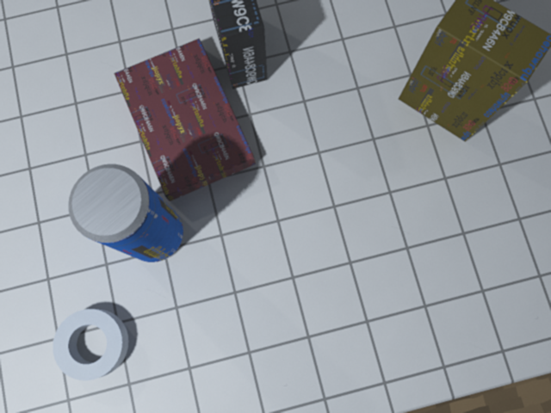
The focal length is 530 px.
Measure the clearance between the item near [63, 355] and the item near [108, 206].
Around 5 cm
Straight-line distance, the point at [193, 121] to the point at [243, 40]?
Around 9 cm
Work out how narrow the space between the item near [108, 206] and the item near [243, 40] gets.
Around 13 cm
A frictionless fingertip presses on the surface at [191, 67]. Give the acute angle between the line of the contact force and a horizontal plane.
Around 90°
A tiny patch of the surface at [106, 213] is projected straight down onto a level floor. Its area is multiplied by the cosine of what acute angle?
Around 0°
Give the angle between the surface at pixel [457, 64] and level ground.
Around 90°
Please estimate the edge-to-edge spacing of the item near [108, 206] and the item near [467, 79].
Around 23 cm
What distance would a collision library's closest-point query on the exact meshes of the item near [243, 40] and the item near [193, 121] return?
Around 1 cm
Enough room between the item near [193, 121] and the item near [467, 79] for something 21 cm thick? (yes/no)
No
